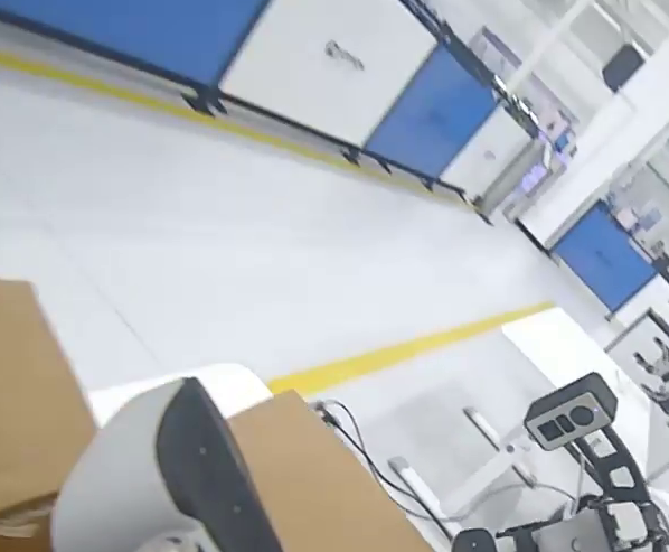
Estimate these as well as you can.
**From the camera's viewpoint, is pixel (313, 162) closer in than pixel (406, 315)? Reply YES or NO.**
NO

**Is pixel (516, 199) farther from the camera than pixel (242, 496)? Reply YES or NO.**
YES

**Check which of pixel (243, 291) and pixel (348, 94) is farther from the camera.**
pixel (348, 94)

